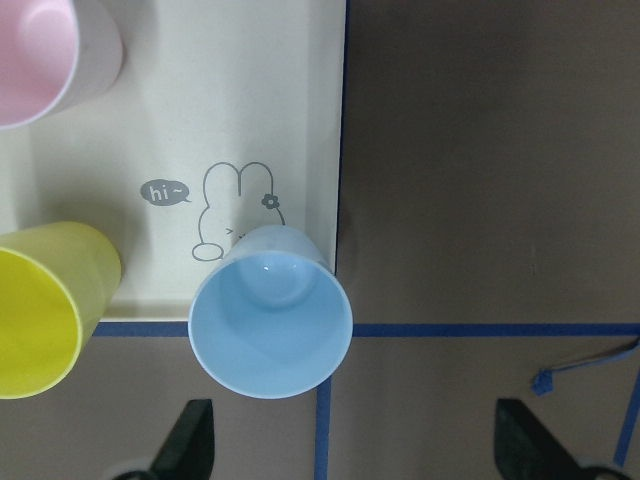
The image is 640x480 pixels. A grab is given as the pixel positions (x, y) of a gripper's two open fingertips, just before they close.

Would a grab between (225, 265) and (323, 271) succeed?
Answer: No

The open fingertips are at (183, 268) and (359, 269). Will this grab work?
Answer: Yes

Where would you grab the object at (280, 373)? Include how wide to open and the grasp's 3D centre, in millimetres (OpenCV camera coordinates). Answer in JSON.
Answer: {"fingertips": [[202, 264], [346, 272]], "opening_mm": 90, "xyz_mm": [-30, 17, 291]}

